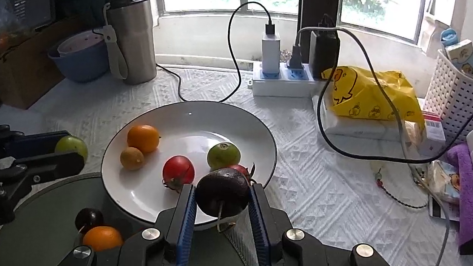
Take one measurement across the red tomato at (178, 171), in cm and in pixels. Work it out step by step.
Actual size ≈ 3.2 cm
Endpoints: (163, 183), (191, 162)
Size in pixels = √((191 - 163)² + (183 - 162)²) = 35 px
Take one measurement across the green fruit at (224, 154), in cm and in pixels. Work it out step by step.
Actual size ≈ 3.2 cm
Endpoints: (206, 159), (239, 151)
Size in pixels = √((239 - 206)² + (159 - 151)²) = 34 px
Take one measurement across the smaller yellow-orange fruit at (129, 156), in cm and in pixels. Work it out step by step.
Actual size ≈ 2.6 cm
Endpoints: (123, 149), (139, 168)
Size in pixels = √((139 - 123)² + (168 - 149)²) = 25 px
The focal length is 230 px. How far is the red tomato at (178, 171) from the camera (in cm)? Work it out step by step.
Distance = focal length × actual size / size in pixels = 230 × 3.2 / 35 = 21.0 cm
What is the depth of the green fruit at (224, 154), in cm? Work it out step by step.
Distance = focal length × actual size / size in pixels = 230 × 3.2 / 34 = 21.6 cm
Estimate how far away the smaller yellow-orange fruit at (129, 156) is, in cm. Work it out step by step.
Distance = focal length × actual size / size in pixels = 230 × 2.6 / 25 = 23.9 cm
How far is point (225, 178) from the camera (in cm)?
11.1
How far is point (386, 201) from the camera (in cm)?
18.3
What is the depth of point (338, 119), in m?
0.257
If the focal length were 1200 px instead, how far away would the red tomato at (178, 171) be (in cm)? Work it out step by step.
Distance = focal length × actual size / size in pixels = 1200 × 3.2 / 35 = 109.7 cm
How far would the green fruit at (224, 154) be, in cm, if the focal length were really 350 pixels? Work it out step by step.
Distance = focal length × actual size / size in pixels = 350 × 3.2 / 34 = 32.9 cm
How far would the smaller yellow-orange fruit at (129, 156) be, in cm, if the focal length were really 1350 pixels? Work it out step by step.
Distance = focal length × actual size / size in pixels = 1350 × 2.6 / 25 = 140.4 cm
